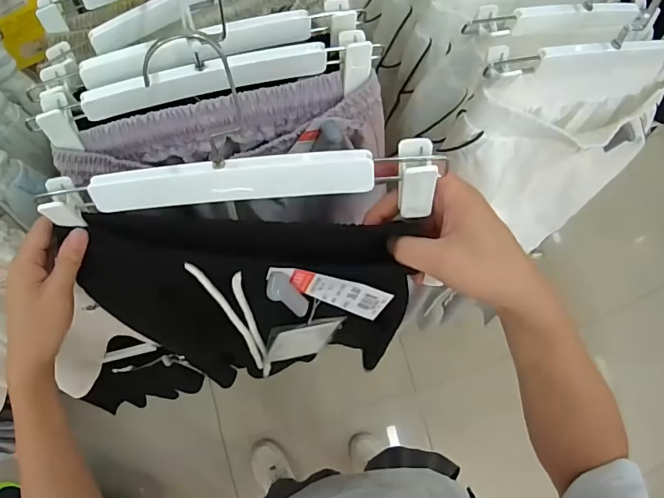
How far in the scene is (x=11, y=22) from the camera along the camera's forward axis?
50.8cm

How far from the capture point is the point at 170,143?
418mm

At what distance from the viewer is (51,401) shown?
336mm

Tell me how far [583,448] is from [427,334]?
3.342 ft

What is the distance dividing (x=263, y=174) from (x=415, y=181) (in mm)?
99

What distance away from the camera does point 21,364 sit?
1.060 ft

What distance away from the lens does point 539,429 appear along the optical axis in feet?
1.253

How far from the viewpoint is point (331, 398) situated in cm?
147.8

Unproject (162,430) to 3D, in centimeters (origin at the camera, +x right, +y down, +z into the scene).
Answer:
(-50.5, 55.7, 139.0)

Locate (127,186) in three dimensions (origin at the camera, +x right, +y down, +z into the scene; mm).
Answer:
(-139, -44, 320)

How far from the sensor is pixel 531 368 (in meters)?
0.362

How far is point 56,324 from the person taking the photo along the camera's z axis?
0.342m

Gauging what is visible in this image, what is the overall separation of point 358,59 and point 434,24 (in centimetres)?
14.2

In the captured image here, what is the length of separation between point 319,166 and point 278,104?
129mm

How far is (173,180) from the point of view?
315 millimetres

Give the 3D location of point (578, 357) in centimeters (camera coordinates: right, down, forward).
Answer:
(19.4, 8.0, 34.6)
